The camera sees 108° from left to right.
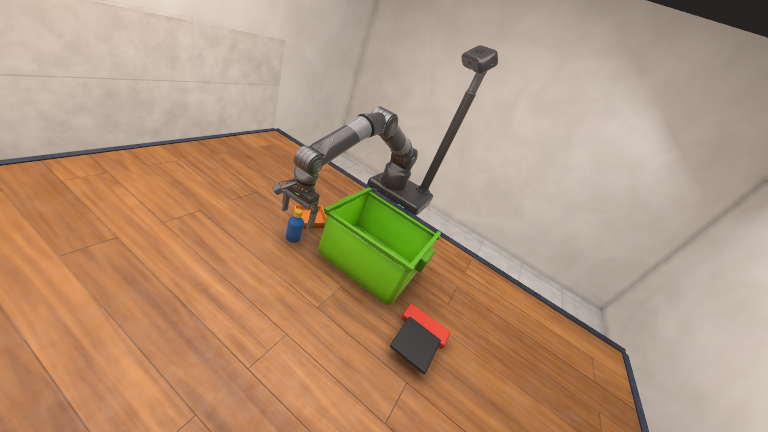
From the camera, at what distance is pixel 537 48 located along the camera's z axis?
92.03 inches

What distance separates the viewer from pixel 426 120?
3.012m

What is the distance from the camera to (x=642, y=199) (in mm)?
2339

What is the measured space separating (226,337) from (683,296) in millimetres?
2889

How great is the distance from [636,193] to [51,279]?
11.105 feet

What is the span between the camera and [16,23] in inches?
46.28

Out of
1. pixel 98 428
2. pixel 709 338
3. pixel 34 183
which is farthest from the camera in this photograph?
pixel 709 338

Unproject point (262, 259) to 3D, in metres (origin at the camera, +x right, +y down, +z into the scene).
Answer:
(-0.404, 0.145, 0.929)

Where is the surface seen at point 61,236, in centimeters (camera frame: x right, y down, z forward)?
(-88.2, 5.6, 76.4)

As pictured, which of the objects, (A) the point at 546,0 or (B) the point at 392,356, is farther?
(A) the point at 546,0

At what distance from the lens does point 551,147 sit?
8.305 ft

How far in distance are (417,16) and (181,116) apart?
2263mm

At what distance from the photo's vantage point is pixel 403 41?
2848 millimetres

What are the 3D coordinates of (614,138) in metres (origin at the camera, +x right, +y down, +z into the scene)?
(1.893, -0.636, 2.293)

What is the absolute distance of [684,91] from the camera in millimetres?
2011

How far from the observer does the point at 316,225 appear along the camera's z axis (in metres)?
1.129

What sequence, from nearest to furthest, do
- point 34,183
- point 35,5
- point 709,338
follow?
point 34,183 → point 35,5 → point 709,338

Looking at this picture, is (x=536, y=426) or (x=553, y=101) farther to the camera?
(x=553, y=101)

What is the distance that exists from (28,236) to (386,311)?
100.0 centimetres

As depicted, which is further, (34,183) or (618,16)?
(618,16)

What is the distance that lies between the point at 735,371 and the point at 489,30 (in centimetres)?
278.8

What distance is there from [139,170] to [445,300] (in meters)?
1.266

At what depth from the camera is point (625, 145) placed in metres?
2.274
